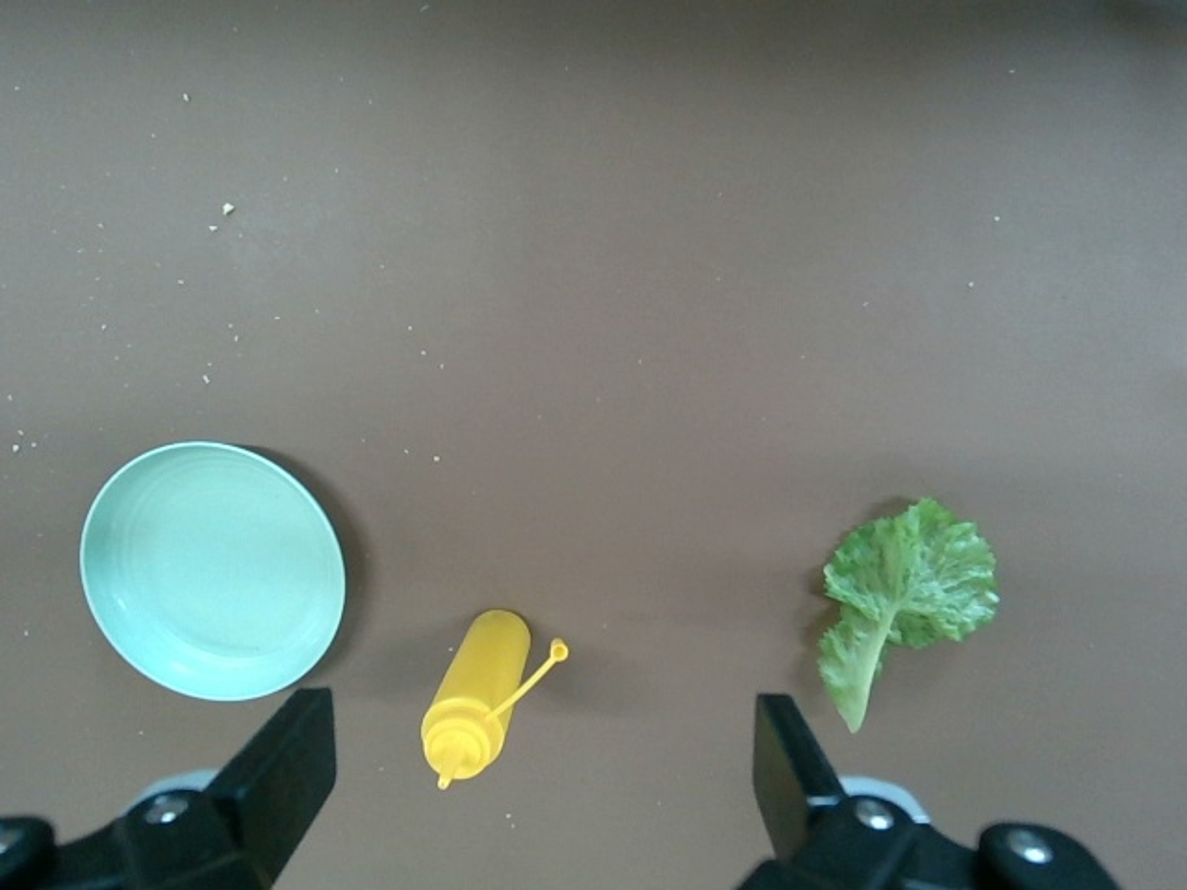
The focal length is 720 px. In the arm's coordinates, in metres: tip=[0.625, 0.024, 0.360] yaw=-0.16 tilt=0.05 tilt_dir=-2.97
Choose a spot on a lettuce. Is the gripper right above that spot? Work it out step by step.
Lettuce: at (909, 575)
Spot straight below the gripper: (603, 464)
Offset right in the picture ≈ 0.217 m
Offset up in the picture ≈ -0.078 m
Picture right, in the arm's axes = (cos(yaw), sin(yaw)) = (cos(-0.16), sin(-0.16)) = (0.987, -0.159)
Picture up, in the arm's axes = (-sin(yaw), cos(yaw)) = (0.159, 0.987)
Move = offset right × picture right + offset up × picture up = 0.217 × (0.987, -0.159) + (-0.078) × (0.159, 0.987) = (0.202, -0.111) m
New position = tip + move = (0.625, 0.024) + (0.202, -0.111) = (0.827, -0.087) m
Distance to move = √(0.202² + (-0.111)²) = 0.230 m
Lined up (within 0.02 m)? 0.230 ≥ 0.02, so no
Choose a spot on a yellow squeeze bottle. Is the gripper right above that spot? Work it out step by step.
Yellow squeeze bottle: at (464, 731)
Spot straight below the gripper: (603, 464)
Offset right in the picture ≈ -0.073 m
Offset up in the picture ≈ -0.128 m
Picture right, in the arm's axes = (cos(yaw), sin(yaw)) = (cos(-0.16), sin(-0.16)) = (0.987, -0.159)
Picture up, in the arm's axes = (-sin(yaw), cos(yaw)) = (0.159, 0.987)
Move = offset right × picture right + offset up × picture up = -0.073 × (0.987, -0.159) + (-0.128) × (0.159, 0.987) = (-0.092, -0.115) m
New position = tip + move = (0.625, 0.024) + (-0.092, -0.115) = (0.533, -0.091) m
Distance to move = √((-0.092)² + (-0.115)²) = 0.147 m
Lined up (within 0.02 m)? 0.147 ≥ 0.02, so no
